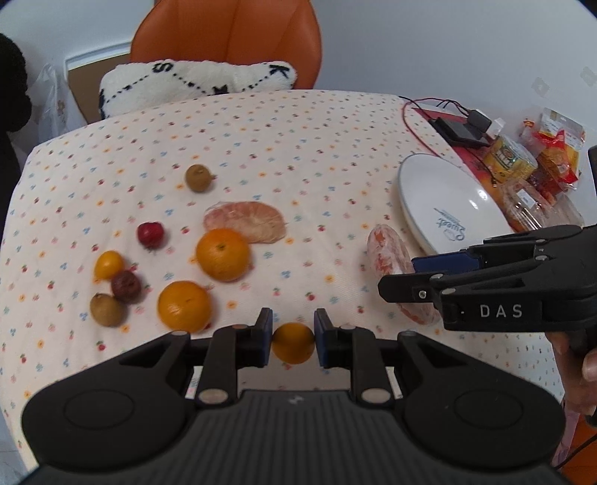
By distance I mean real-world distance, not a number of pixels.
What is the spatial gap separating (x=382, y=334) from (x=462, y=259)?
9.7 centimetres

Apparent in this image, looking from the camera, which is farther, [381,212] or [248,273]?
[381,212]

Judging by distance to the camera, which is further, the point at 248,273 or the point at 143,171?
the point at 143,171

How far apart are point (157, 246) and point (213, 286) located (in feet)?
0.205

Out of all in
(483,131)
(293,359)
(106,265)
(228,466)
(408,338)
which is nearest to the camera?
(228,466)

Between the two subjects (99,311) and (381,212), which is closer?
(99,311)

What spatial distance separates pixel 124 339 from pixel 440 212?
1.245ft

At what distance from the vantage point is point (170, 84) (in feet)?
1.600

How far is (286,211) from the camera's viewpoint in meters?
0.273

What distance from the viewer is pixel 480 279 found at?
111mm

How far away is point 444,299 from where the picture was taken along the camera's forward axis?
0.115 meters

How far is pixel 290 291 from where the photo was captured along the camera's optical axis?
23.0 centimetres

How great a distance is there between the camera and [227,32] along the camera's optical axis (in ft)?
1.739

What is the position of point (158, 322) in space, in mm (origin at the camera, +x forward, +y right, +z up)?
(188, -103, -55)

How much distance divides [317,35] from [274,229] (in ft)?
1.869

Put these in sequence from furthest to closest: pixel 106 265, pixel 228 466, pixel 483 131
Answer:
pixel 483 131 → pixel 106 265 → pixel 228 466

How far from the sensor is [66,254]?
18.9cm

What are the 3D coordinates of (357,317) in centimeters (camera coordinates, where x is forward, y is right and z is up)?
(23.2, 5.4, -5.9)

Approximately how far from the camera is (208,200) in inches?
10.14

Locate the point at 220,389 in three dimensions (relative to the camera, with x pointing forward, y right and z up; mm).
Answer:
(63, -19, -36)

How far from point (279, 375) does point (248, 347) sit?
0.108m

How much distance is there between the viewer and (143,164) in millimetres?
261

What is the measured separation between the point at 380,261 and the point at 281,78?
21.20 inches
